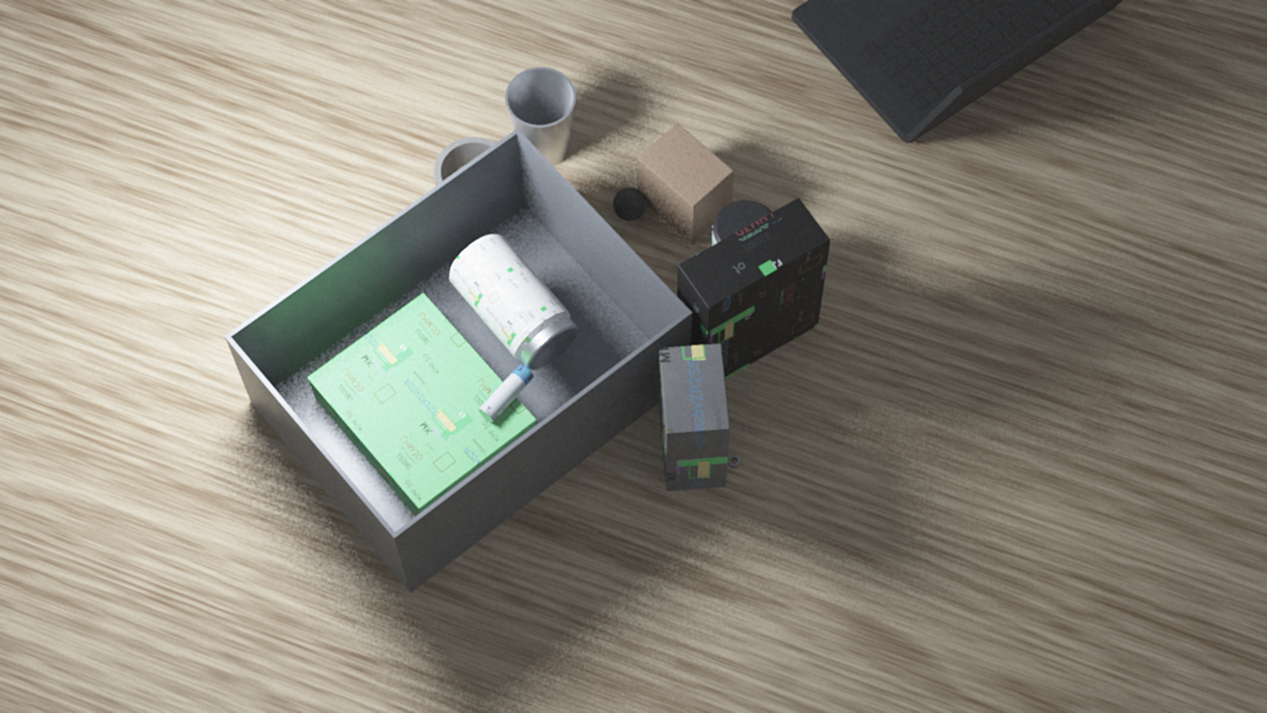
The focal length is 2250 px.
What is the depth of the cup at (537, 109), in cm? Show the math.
Physical size ≈ 9.4 cm
Edge pixels: (533, 144), (544, 67)
Apparent size = √((544 − 533)² + (144 − 67)²) = 78 px
Distance from the camera = focal length × physical size ÷ apparent size = 2250 × 9.4 ÷ 78 = 271.2 cm
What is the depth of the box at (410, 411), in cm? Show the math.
Physical size ≈ 17.1 cm
Edge pixels: (361, 453), (477, 354)
Apparent size = √((477 − 361)² + (453 − 354)²) = 153 px
Distance from the camera = focal length × physical size ÷ apparent size = 2250 × 17.1 ÷ 153 = 251.5 cm
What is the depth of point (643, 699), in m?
2.406
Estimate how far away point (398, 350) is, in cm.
251.8
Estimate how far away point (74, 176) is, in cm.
268.9
